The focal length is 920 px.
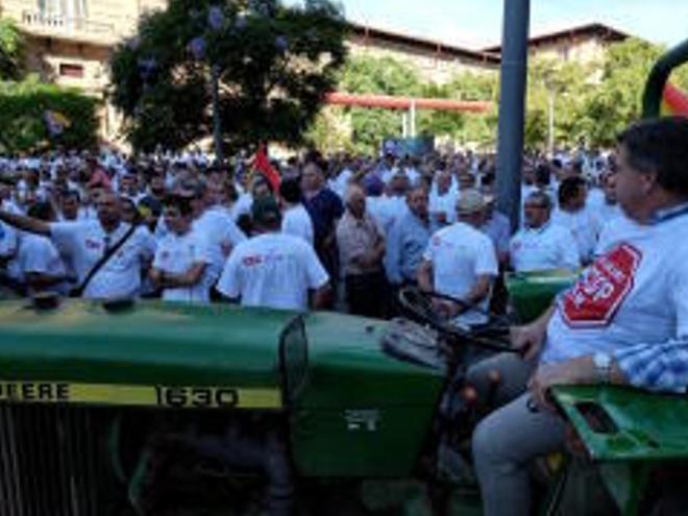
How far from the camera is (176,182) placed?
7.70m

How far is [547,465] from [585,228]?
5.87 meters

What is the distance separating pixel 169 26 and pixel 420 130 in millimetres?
41341

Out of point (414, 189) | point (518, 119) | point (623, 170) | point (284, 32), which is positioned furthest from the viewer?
point (284, 32)

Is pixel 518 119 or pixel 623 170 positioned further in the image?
pixel 518 119

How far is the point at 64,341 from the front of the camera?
3.27 metres

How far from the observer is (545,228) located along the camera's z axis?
694cm

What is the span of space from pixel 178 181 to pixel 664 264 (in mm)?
5522

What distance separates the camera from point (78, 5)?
156 feet

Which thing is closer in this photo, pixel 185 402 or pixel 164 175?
pixel 185 402

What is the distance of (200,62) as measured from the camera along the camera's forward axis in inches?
581

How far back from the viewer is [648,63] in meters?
44.6

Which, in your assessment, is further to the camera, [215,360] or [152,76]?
[152,76]

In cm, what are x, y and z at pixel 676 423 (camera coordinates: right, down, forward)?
(83, 42, 227)

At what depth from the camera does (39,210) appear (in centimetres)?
779

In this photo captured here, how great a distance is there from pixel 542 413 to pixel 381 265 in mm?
5652

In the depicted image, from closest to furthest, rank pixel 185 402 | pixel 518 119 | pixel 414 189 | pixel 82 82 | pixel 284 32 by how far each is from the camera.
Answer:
pixel 185 402, pixel 518 119, pixel 414 189, pixel 284 32, pixel 82 82

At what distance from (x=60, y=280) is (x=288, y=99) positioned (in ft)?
31.0

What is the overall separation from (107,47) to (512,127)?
4425cm

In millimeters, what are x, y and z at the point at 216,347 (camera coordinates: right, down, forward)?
(-440, 309, 3192)

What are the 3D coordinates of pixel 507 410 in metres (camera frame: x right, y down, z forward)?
(0.52, 0.48, 2.88)

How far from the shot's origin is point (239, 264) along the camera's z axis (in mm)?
5827

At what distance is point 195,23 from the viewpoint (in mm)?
14859
